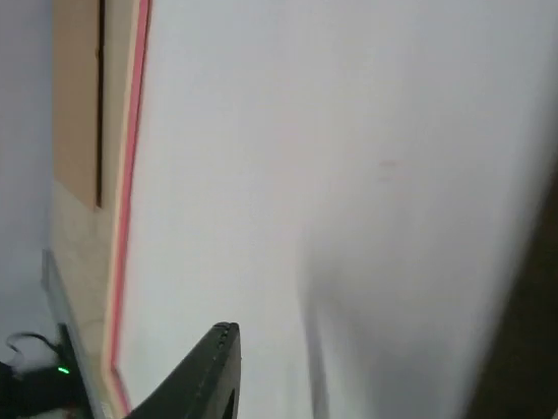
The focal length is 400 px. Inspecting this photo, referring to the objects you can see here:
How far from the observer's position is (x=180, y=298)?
0.270m

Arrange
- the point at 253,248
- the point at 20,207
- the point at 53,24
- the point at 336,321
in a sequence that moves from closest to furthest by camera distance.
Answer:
the point at 336,321
the point at 253,248
the point at 53,24
the point at 20,207

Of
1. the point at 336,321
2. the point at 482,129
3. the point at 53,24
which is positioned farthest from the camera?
the point at 53,24

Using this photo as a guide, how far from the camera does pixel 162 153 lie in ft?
0.935

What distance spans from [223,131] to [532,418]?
0.177 m

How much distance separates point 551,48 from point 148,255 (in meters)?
0.290

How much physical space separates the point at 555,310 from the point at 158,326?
27.3 cm

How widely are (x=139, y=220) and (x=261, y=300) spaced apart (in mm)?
177

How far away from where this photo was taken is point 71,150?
0.528 meters

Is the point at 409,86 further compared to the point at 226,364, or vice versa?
the point at 409,86

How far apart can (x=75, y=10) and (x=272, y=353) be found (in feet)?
1.589

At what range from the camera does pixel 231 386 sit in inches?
3.11

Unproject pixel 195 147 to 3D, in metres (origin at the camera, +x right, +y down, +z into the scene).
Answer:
(-0.051, -0.038, 0.244)

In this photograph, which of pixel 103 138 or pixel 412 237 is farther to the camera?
pixel 103 138

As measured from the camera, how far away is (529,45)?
9.6cm

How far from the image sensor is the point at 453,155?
4.45 inches

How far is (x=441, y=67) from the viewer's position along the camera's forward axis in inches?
4.52

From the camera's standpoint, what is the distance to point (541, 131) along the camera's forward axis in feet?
0.311

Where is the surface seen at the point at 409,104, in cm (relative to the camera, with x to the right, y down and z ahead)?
(4.1, -3.3, 12.4)

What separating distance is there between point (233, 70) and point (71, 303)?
52.6cm

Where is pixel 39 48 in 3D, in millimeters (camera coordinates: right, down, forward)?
(-394, -265, 647)

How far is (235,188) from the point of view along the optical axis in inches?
8.21

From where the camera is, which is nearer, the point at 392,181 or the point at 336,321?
the point at 392,181
